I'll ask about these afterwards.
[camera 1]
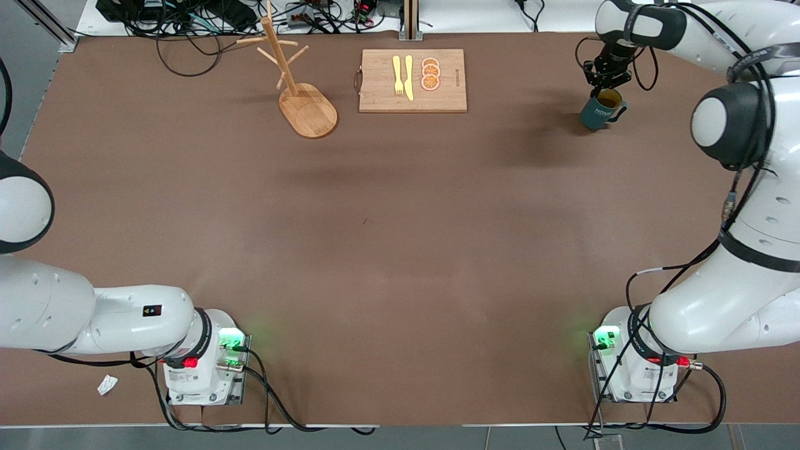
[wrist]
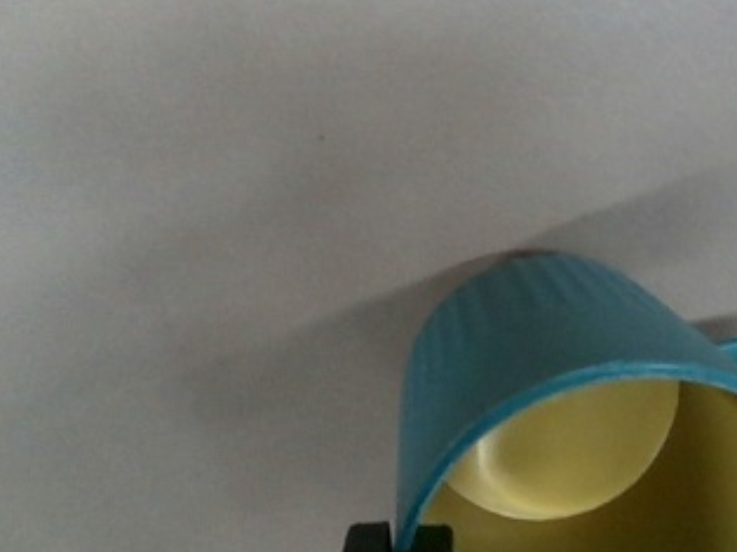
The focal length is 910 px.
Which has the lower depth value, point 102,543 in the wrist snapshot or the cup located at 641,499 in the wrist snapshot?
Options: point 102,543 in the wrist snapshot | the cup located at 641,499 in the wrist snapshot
the cup located at 641,499 in the wrist snapshot
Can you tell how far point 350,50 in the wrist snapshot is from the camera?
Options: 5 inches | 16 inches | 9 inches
9 inches
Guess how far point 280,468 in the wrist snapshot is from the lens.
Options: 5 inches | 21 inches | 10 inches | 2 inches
10 inches
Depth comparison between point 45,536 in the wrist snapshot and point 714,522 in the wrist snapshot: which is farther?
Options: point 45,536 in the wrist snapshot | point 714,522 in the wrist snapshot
point 45,536 in the wrist snapshot
